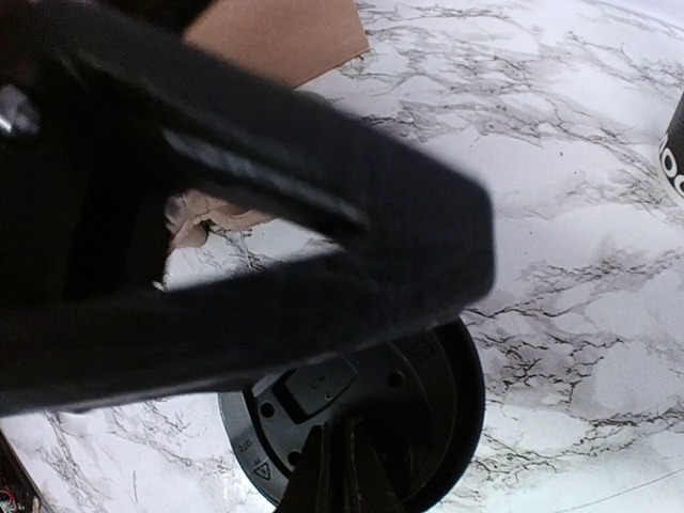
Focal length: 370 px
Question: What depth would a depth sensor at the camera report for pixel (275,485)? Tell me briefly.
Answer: Maybe 101 millimetres.

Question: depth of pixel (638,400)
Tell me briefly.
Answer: Roughly 155 millimetres from the viewpoint.

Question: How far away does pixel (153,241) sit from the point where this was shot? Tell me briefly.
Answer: Pixel (153,241) sits about 67 millimetres away.

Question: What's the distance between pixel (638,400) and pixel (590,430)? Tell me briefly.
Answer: Straight line: 37 millimetres.

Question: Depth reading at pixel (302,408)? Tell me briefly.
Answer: Roughly 104 millimetres.

